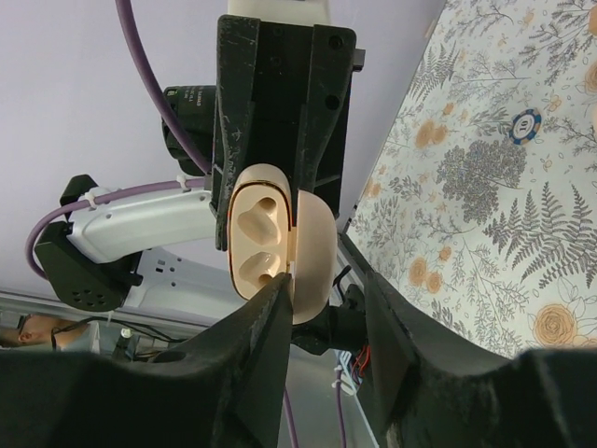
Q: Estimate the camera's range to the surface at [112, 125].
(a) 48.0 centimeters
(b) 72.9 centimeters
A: b
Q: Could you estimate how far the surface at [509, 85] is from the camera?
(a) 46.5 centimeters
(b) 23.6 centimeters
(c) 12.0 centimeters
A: a
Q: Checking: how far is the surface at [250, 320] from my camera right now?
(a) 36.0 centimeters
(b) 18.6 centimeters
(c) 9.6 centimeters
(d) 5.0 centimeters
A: c
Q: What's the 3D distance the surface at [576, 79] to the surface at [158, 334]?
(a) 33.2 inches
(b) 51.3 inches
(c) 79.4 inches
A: a
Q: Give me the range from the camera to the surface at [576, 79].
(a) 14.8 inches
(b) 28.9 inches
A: a
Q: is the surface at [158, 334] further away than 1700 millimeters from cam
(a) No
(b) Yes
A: a
